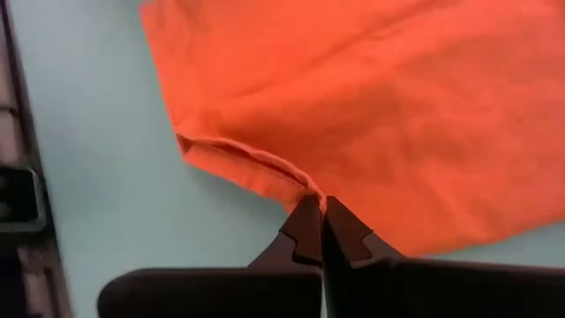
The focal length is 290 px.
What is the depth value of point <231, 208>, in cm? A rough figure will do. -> 16 cm
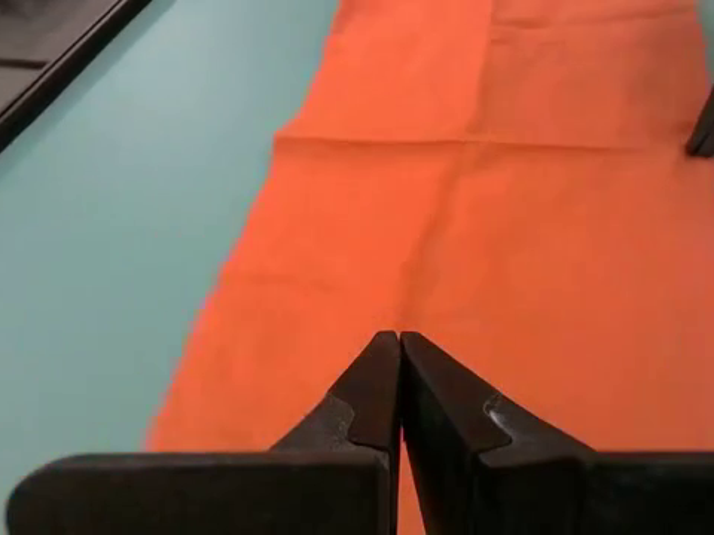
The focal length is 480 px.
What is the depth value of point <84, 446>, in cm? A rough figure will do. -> 24 cm
